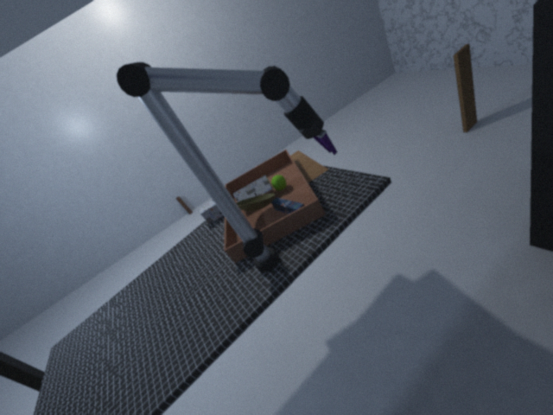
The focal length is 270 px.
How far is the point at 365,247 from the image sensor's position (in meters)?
1.91

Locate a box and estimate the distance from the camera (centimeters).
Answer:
(211,212), 138.9 centimeters

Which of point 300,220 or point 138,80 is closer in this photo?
point 138,80

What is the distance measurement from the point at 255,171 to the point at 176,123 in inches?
33.79

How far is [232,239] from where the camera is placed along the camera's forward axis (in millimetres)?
1138

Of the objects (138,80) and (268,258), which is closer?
(138,80)

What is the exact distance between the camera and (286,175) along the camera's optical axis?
1.40 m

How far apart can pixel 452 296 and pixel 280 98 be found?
54.78 inches

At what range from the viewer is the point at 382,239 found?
1895 mm

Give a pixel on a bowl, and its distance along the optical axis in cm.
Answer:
[257, 204], 108.6 cm

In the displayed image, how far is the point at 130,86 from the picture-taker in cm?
59.4

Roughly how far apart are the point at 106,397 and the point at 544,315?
173.4 centimetres

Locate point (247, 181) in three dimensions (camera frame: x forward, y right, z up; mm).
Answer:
(1536, -166, 146)

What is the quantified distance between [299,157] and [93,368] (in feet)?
4.22

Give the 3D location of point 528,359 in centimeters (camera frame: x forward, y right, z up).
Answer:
(108.4, 101.8, -61.3)

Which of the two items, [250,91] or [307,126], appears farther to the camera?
[307,126]

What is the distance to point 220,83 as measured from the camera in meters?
0.60

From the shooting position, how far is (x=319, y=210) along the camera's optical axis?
994 millimetres

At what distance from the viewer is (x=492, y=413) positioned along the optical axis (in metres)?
1.02
